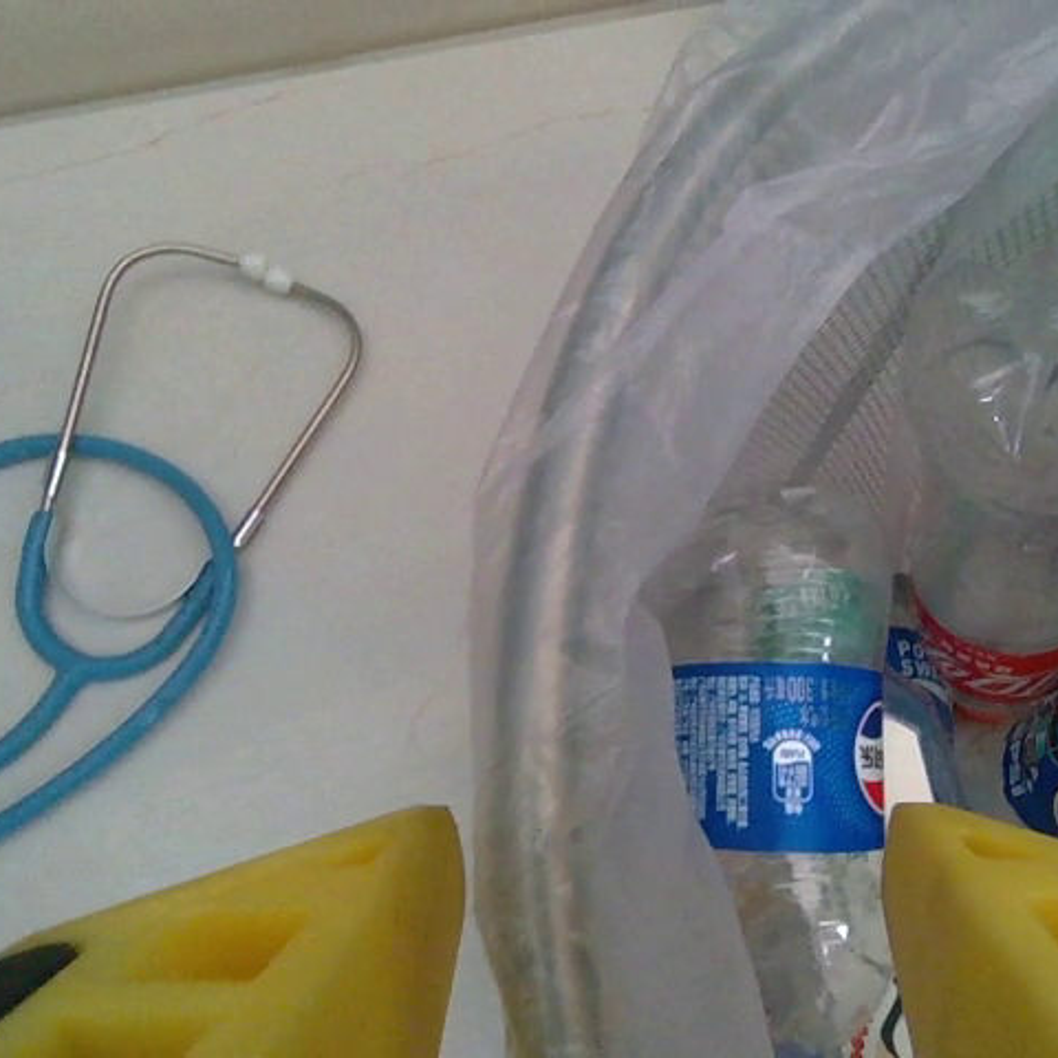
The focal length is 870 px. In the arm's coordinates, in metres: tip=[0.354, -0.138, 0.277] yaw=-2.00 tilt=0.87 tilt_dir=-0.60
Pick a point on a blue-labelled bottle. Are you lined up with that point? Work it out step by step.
Blue-labelled bottle: pixel (785, 750)
Where the gripper would land if lowered vertically: (672, 850)
Gap right in the picture ≈ 0.044 m
Gap up in the picture ≈ 0.026 m
Picture right, in the arm's axes = (cos(yaw), sin(yaw)) = (cos(-2.00), sin(-2.00)) = (-0.416, -0.909)
Picture up, in the arm's axes = (-sin(yaw), cos(yaw)) = (0.909, -0.416)
Move = gap right × picture right + gap up × picture up = 0.044 × (-0.416, -0.909) + 0.026 × (0.909, -0.416) = (0.005, -0.051) m
New position = tip + move = (0.354, -0.138) + (0.005, -0.051) = (0.359, -0.189) m
Length of the move = √(0.005² + (-0.051)²) = 0.051 m
Lined up (within 0.02 m)? 0.051 ≥ 0.02, so no
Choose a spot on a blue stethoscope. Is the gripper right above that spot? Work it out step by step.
Blue stethoscope: pixel (31, 583)
Where the gripper would land if lowered vertically: (672, 850)
Gap right in the picture ≈ -0.200 m
Gap up in the picture ≈ 0.106 m
Picture right, in the arm's axes = (cos(yaw), sin(yaw)) = (cos(-2.00), sin(-2.00)) = (-0.416, -0.909)
Picture up, in the arm's axes = (-sin(yaw), cos(yaw)) = (0.909, -0.416)
Move = gap right × picture right + gap up × picture up = -0.200 × (-0.416, -0.909) + 0.106 × (0.909, -0.416) = (0.180, 0.138) m
New position = tip + move = (0.354, -0.138) + (0.180, 0.138) = (0.534, 0.000) m
Length of the move = √(0.180² + 0.138²) = 0.227 m
Lined up (within 0.02 m)? 0.227 ≥ 0.02, so no
